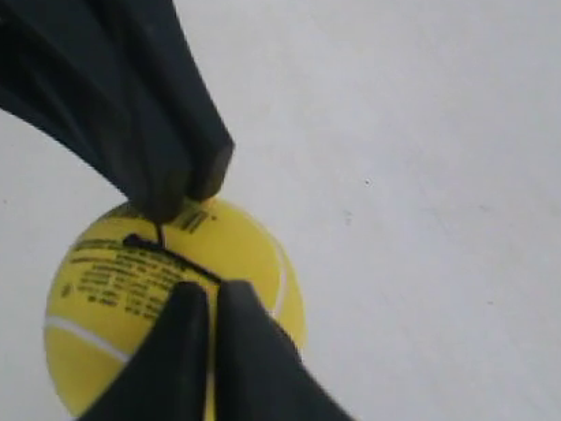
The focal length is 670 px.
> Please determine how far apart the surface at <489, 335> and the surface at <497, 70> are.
16.6 centimeters
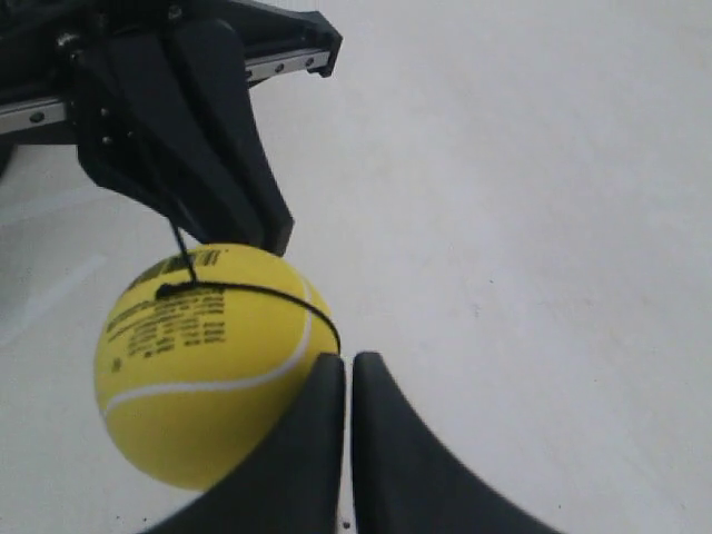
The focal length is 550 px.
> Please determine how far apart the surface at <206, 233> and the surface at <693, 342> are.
27.7 centimeters
